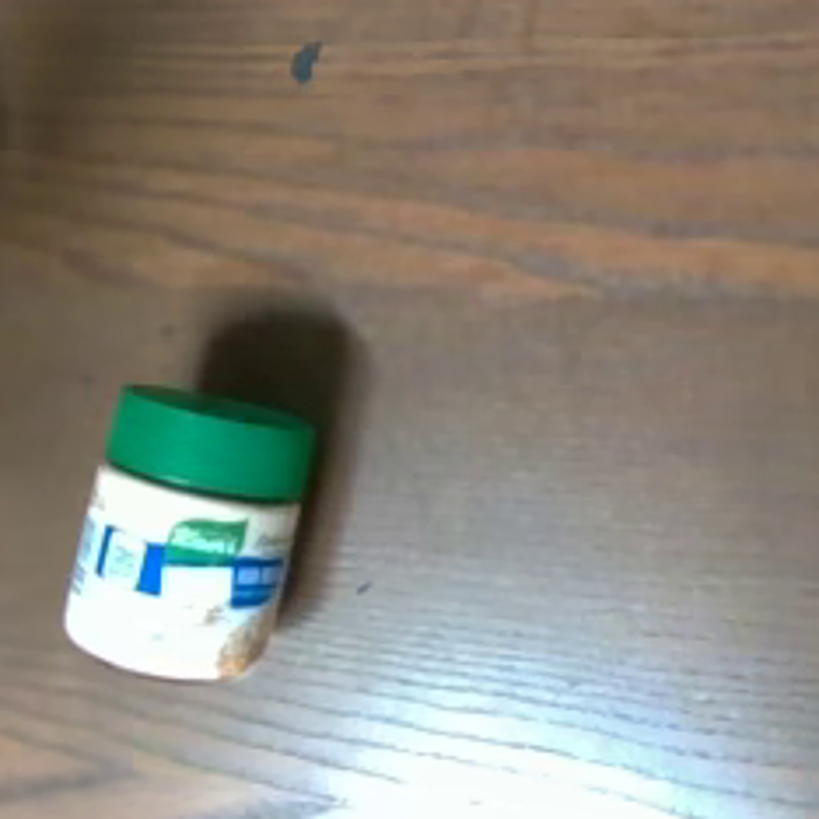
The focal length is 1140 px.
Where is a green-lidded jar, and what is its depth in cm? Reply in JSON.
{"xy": [208, 456], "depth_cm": 35.0}
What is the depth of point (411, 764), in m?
0.388
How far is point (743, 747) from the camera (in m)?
0.359
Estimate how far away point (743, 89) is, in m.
0.373
